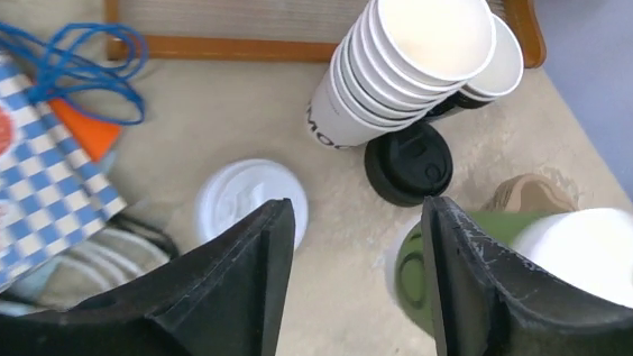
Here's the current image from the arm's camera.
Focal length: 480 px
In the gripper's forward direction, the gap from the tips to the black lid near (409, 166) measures 20.6 centimeters.
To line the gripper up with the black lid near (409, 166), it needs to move 3.1 centimeters to the right.
